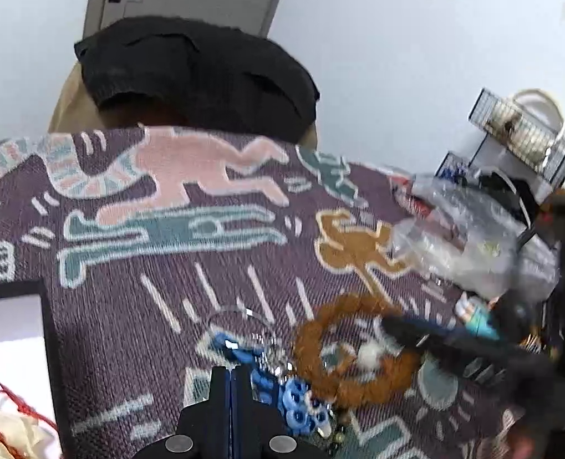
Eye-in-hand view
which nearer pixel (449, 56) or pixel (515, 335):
Pixel (515, 335).
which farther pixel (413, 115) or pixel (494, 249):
Pixel (413, 115).
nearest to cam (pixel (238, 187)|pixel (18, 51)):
Pixel (238, 187).
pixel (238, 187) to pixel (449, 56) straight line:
35 inches.
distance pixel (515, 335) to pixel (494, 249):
6 inches.
